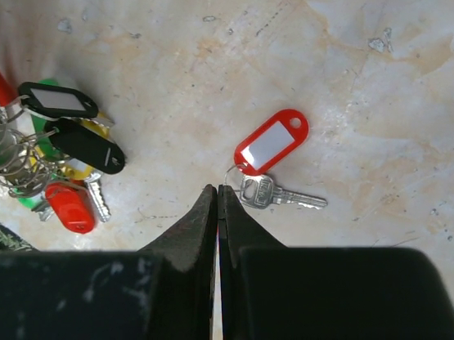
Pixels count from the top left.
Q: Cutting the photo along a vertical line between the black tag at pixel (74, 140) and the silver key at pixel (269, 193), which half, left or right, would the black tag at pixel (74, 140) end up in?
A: left
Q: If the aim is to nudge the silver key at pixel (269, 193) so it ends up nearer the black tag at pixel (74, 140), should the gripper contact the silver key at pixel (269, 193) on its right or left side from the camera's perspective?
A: right
